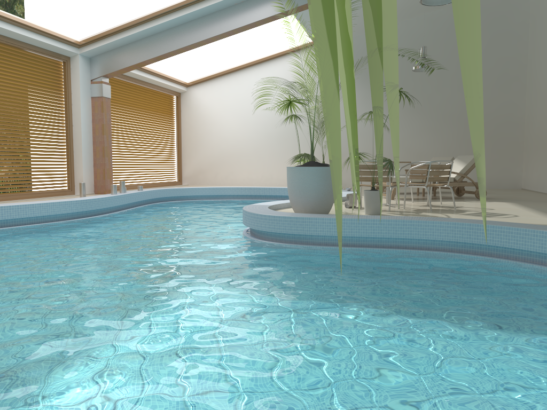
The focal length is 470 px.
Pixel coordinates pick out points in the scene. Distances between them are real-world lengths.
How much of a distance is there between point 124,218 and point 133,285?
482cm

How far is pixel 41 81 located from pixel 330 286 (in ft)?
28.9

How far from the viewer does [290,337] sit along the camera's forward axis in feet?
8.36

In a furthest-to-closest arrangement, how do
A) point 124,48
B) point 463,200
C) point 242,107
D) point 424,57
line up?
point 242,107
point 424,57
point 124,48
point 463,200

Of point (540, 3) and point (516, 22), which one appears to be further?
point (516, 22)

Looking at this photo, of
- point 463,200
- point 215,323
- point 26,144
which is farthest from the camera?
point 26,144

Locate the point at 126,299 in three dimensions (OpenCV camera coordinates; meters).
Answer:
(-1.01, 0.65, 3.26)

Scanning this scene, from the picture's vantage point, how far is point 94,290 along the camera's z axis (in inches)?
138

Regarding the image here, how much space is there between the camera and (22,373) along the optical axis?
2106 millimetres

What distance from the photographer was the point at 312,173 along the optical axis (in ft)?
19.1

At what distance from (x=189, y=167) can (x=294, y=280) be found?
1225 cm

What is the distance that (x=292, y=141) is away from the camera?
1461 cm

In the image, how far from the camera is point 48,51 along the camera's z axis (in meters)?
9.66

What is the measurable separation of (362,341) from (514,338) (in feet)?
2.68

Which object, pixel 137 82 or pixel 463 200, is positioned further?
pixel 137 82

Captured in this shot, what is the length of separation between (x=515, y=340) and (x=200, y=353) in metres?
1.65

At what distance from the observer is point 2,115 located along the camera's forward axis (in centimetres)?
888

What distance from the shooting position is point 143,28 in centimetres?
979

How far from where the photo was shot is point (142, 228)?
22.8 feet

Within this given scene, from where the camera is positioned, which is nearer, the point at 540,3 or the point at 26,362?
the point at 26,362

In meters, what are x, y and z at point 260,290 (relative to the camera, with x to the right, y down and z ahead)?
(-0.10, 0.63, 3.51)

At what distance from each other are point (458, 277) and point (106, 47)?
9.11 m

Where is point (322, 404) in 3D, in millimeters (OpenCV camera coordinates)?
(192, 774, 1838)
